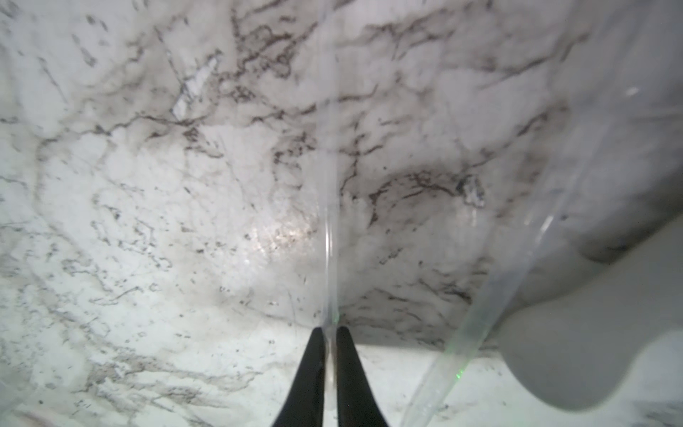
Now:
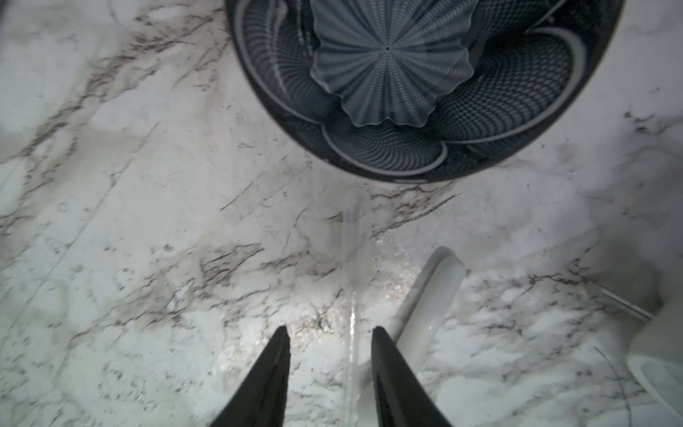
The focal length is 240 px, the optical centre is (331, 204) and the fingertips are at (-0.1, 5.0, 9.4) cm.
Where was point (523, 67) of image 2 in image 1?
out of view
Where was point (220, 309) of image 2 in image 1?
[268, 126]
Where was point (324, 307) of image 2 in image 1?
[484, 152]
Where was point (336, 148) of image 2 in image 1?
out of view
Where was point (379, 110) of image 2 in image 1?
out of view
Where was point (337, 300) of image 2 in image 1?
[519, 140]
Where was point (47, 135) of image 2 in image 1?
out of view
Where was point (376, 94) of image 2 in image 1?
out of view
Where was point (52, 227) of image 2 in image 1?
out of view
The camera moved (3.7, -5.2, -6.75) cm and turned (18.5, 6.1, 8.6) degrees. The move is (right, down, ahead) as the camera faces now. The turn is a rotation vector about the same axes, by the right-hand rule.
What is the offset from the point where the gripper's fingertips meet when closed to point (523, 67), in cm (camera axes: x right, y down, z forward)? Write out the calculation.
In image 1: out of view, so can't triangulate
Depth ≈ 8.2 cm
Right of the camera ≈ 6.6 cm
Down from the camera ≈ -4.4 cm
From the fingertips = (right, down, depth) - fingertips = (6.6, -4.4, 8.2) - (-0.1, 5.0, 9.4) = (6.7, -9.4, -1.2) cm
Would the fingertips close on that exact spot? no
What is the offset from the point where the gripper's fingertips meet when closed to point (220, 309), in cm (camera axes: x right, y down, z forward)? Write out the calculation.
In image 1: (268, 126)
Lens distortion: small, but non-square pixels can throw off triangulation
Depth ≈ 14.0 cm
Right of the camera ≈ -6.5 cm
Down from the camera ≈ 5.7 cm
From the fingertips = (right, down, depth) - fingertips = (-6.5, 5.7, 14.0) - (-0.1, 5.0, 9.4) = (-6.4, 0.7, 4.6) cm
Would the fingertips close on that exact spot? no
